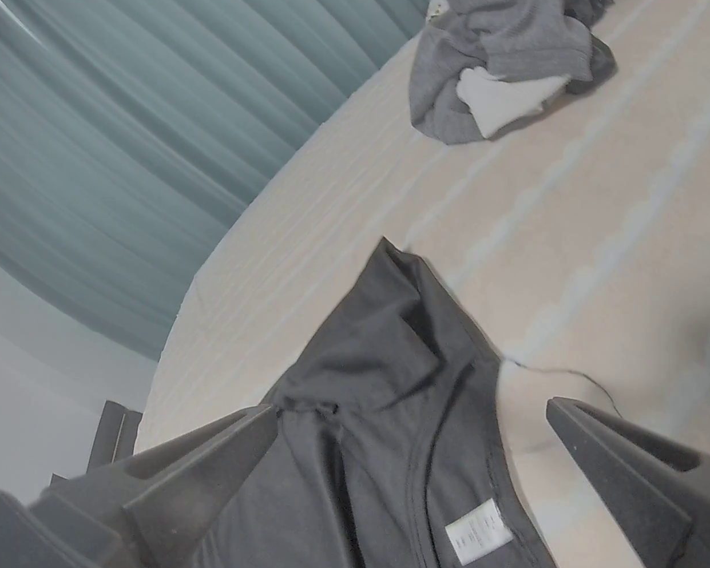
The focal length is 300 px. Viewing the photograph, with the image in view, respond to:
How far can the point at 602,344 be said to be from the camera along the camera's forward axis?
11.1 centimetres

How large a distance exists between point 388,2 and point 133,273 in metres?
2.109

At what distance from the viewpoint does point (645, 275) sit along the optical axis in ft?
0.345

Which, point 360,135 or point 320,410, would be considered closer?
point 320,410

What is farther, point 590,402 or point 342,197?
point 342,197

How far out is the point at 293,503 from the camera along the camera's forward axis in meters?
0.208

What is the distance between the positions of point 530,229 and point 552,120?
0.122 meters

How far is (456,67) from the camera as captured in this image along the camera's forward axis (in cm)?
26.0

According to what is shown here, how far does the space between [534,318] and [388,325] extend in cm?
8.8

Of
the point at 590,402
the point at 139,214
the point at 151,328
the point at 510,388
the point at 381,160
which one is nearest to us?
the point at 590,402

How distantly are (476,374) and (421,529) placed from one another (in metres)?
0.091

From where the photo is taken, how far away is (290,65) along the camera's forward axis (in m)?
1.149

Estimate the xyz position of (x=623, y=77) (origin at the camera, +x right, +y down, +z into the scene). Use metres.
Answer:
(0.226, -0.178, 0.153)

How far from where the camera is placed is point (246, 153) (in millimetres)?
1389

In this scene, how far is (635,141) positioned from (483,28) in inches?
7.18

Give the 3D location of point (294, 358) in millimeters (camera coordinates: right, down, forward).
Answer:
(-65, 79, 312)

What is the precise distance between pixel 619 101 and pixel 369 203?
28.9 centimetres

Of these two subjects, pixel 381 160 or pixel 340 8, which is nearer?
pixel 381 160

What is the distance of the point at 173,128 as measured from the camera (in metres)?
1.250

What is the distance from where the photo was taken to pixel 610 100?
157 mm

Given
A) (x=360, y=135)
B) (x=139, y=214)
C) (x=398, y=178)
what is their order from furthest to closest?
(x=139, y=214) > (x=360, y=135) > (x=398, y=178)

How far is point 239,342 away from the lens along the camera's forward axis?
46.0 cm

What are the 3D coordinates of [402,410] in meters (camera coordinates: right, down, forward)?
(0.028, 0.080, 0.177)
